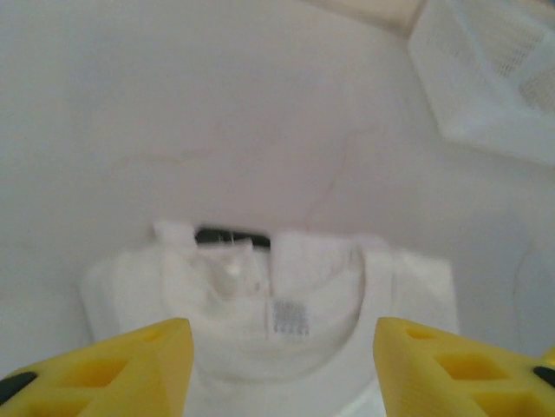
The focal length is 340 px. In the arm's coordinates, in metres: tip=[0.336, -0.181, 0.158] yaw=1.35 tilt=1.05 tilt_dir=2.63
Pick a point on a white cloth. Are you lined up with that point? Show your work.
White cloth: at (249, 373)
Spot straight below the gripper: (177, 375)
Offset right in the image ~ 0.033 m
Offset up in the image ~ 0.000 m
Image right, in the arm's axes = (cos(yaw), sin(yaw)) = (cos(1.35), sin(1.35)) = (0.219, 0.976)
Image up, in the arm's axes = (-sin(yaw), cos(yaw)) = (-0.976, 0.219)
Move = offset right * image right + offset up * image up = 0.033 * (0.219, 0.976) + 0.000 * (-0.976, 0.219) = (0.007, 0.032) m
New position = tip + move = (0.336, -0.181) + (0.007, 0.032) = (0.343, -0.149) m
Distance to move = sqrt(0.007**2 + 0.032**2) = 0.033 m
Lined up (within 0.02 m)? 0.033 >= 0.02, so no
